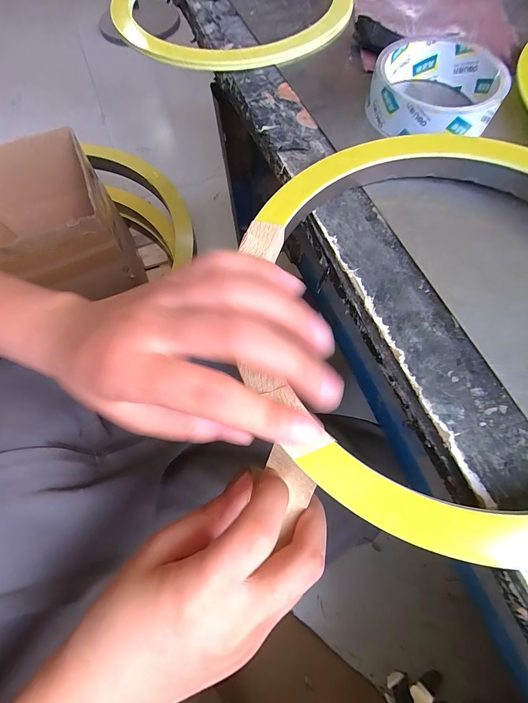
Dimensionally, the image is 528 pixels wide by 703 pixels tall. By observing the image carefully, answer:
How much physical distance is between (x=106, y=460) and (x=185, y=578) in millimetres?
205

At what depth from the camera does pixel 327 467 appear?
128 millimetres

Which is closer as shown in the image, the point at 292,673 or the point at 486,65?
the point at 486,65

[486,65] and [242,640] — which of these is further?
[486,65]

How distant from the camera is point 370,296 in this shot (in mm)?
175

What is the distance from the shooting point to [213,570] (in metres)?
0.130

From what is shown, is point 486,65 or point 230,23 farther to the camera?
point 230,23

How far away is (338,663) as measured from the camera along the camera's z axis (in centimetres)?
68.7

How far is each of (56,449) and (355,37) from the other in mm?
424

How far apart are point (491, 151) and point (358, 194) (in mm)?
79

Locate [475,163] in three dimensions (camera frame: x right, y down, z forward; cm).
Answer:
(13.1, -11.6, 19.2)

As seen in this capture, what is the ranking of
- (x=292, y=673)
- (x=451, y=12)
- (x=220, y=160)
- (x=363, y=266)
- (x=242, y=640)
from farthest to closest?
(x=220, y=160)
(x=292, y=673)
(x=451, y=12)
(x=363, y=266)
(x=242, y=640)

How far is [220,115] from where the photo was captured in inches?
15.72

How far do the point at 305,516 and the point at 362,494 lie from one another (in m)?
0.058

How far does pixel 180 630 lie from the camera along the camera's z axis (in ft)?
0.428

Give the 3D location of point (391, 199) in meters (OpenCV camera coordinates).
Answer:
(0.088, -0.105, 0.215)

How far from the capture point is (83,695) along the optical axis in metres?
0.136

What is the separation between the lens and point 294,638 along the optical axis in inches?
28.05

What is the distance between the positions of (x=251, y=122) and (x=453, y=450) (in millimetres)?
261

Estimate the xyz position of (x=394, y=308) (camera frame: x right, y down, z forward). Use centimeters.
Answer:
(7.2, -2.4, 17.2)

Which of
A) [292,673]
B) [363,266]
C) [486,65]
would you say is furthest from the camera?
[292,673]

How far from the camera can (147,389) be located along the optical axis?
122mm

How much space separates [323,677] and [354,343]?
78.1 cm
